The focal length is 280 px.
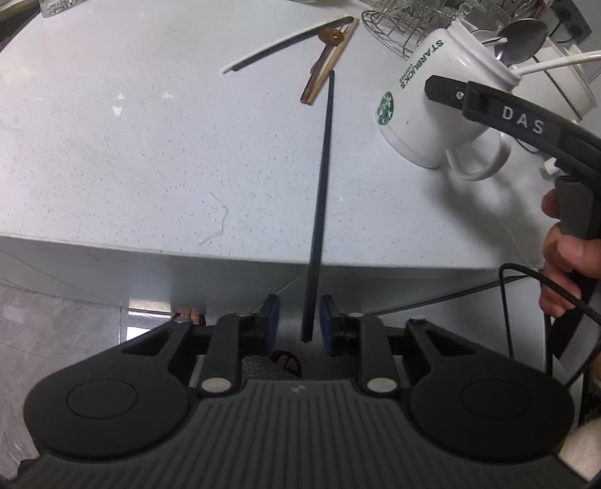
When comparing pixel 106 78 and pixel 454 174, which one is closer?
pixel 106 78

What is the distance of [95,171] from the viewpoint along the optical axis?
0.496 feet

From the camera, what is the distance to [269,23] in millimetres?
259

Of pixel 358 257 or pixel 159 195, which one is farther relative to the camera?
pixel 358 257

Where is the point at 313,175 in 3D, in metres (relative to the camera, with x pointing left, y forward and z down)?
(-0.010, 0.197, -0.043)

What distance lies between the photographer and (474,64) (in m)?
0.132

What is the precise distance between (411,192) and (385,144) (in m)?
0.049

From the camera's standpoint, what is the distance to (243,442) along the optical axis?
42mm

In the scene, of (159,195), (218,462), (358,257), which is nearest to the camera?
(218,462)

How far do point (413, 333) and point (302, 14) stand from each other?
383 millimetres

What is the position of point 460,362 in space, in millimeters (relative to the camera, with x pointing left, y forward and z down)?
(-44, 62, 34)

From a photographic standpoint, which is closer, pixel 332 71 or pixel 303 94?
pixel 303 94

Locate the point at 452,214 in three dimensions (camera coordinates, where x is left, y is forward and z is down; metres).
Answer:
(-0.139, 0.229, -0.020)

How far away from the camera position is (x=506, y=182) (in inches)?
11.30

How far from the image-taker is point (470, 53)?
130 mm

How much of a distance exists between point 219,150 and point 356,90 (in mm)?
154

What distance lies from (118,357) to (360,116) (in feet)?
0.814

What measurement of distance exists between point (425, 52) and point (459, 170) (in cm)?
9.6

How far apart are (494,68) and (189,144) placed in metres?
0.213

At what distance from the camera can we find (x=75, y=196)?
14.2 centimetres

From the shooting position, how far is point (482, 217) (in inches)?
9.59

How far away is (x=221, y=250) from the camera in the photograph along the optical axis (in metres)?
0.161

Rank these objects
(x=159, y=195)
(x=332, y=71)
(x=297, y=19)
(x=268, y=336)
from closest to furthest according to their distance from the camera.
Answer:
1. (x=268, y=336)
2. (x=159, y=195)
3. (x=332, y=71)
4. (x=297, y=19)
